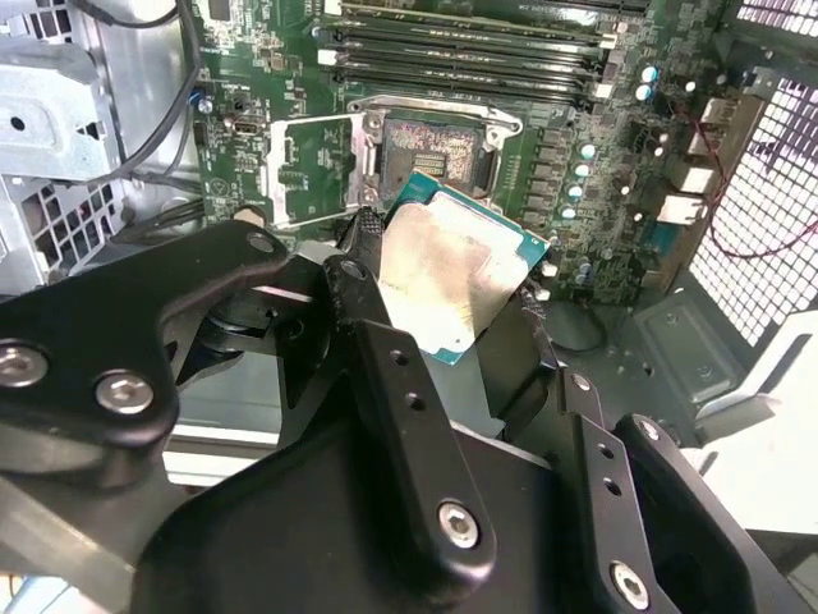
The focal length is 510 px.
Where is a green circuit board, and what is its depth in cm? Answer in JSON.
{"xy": [336, 96], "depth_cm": 29.0}
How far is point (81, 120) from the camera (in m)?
0.220
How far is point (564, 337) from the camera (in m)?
0.337
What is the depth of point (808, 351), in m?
0.220
